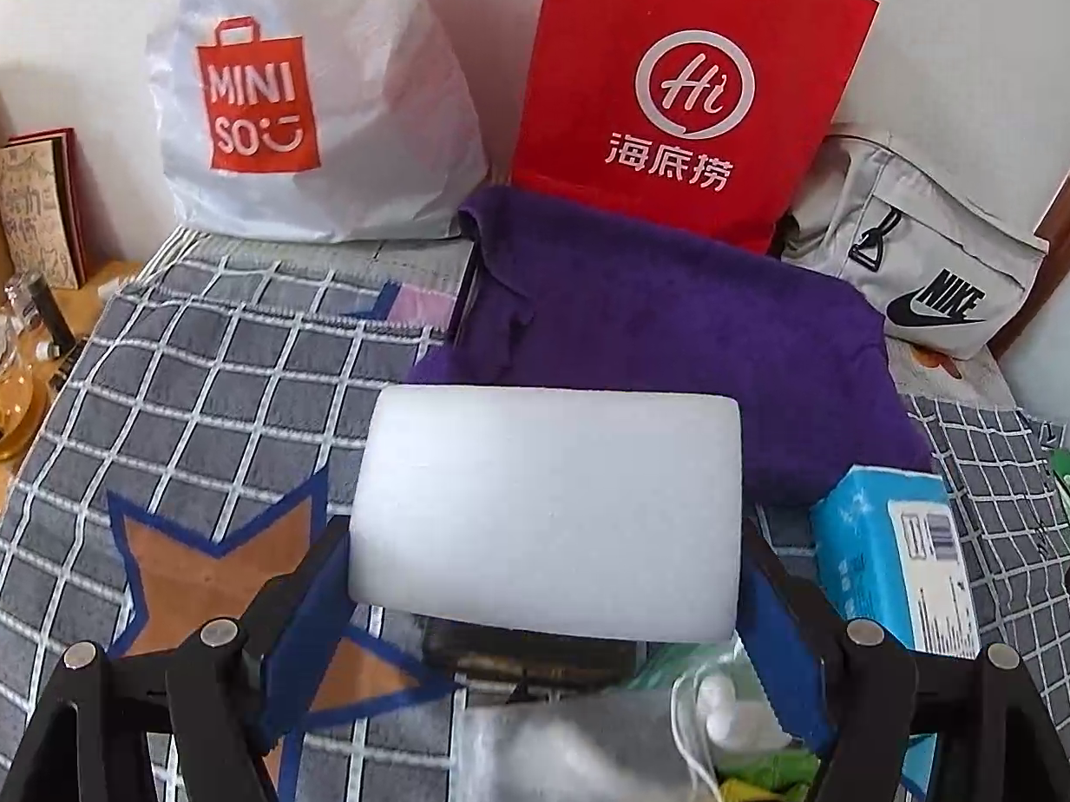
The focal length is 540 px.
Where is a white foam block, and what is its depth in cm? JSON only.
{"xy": [551, 510], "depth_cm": 9.7}
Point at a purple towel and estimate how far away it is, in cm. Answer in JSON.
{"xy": [580, 299], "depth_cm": 37.9}
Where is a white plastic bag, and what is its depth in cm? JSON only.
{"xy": [305, 75], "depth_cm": 23.8}
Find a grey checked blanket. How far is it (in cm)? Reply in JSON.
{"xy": [224, 377], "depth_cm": 28.2}
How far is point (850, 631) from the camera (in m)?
0.066
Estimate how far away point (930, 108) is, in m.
0.404
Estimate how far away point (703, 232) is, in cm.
41.4
